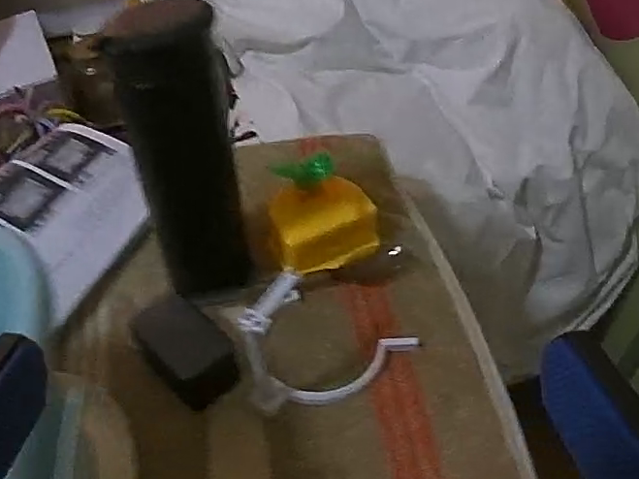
If a scanner read the photo column by column starting from the left, which would it reach first: the tall black cylindrical flask or the white plastic C-shaped clip?
=> the tall black cylindrical flask
If each object's y is its pixel distance from the top edge of the image, which is farther from zero, the tall black cylindrical flask or the white plastic C-shaped clip?
=> the white plastic C-shaped clip
If the white plastic C-shaped clip stays put and the tall black cylindrical flask is nudged sideways toward it, is the tall black cylindrical flask nudged right or left?
=> right
